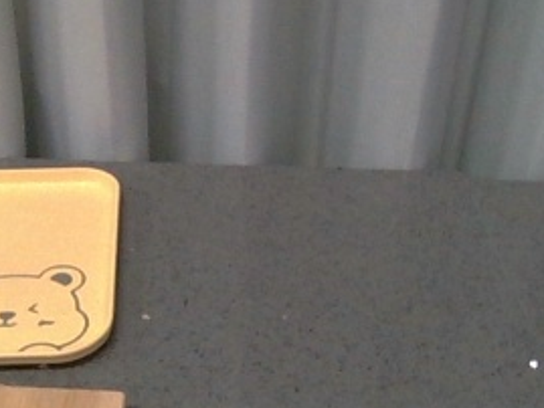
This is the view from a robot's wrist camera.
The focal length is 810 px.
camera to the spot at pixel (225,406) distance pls 463 mm
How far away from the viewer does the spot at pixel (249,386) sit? 478 mm
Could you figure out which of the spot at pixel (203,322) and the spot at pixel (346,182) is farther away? The spot at pixel (346,182)
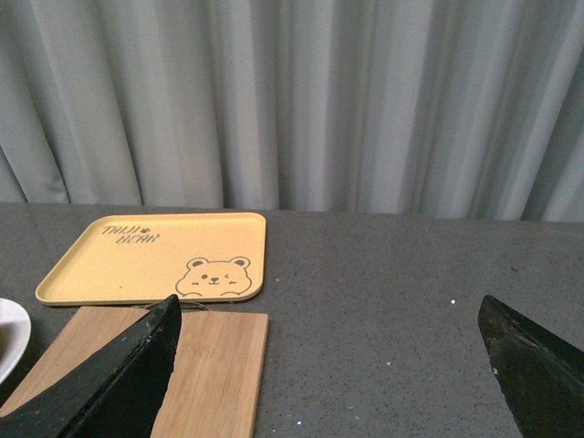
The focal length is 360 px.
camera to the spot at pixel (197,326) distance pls 433 mm
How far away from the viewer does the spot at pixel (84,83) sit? 599 mm
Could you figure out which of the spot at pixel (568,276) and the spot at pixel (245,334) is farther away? The spot at pixel (568,276)
